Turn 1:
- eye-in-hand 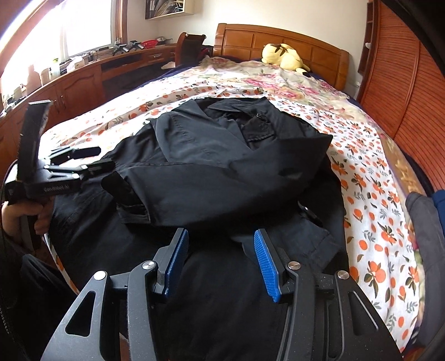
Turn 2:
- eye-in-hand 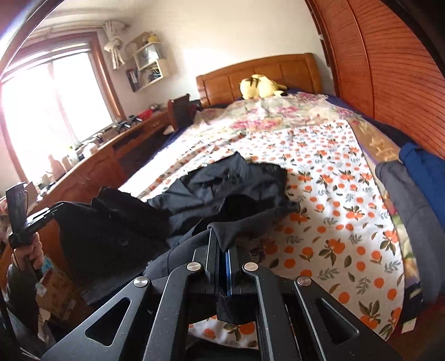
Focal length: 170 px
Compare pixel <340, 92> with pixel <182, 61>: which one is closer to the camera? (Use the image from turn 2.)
Pixel <340, 92>.
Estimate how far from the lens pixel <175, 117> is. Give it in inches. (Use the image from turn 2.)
Approximately 58.2 inches.
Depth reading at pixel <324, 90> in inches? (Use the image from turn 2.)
Approximately 58.6 inches.
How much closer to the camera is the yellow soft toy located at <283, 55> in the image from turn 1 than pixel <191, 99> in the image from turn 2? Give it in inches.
32.8 inches.
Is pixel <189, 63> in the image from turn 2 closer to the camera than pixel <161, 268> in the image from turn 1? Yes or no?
No.
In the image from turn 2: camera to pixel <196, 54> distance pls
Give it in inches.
Approximately 65.6 inches.
